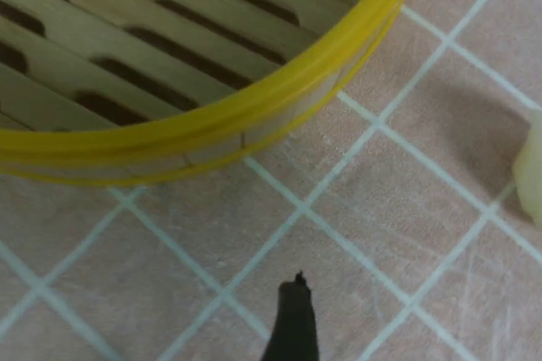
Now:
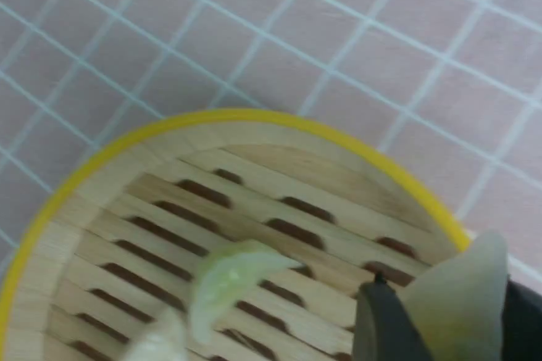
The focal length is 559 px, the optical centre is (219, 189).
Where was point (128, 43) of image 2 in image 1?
out of view
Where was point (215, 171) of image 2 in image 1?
out of view
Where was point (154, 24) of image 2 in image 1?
out of view
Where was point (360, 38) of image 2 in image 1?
out of view
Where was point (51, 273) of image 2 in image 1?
out of view
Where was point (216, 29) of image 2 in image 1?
out of view
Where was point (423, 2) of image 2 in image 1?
out of view
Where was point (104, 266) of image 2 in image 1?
out of view
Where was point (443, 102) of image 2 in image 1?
out of view
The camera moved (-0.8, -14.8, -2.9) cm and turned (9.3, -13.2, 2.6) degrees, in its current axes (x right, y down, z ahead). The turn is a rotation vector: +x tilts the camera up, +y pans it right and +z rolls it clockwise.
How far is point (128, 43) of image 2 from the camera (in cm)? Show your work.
Match in image 1: out of view, so can't triangulate
Estimated depth ≈ 37.3 cm
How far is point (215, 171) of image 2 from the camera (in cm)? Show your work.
Match in image 1: out of view, so can't triangulate
Estimated depth ≈ 28.0 cm
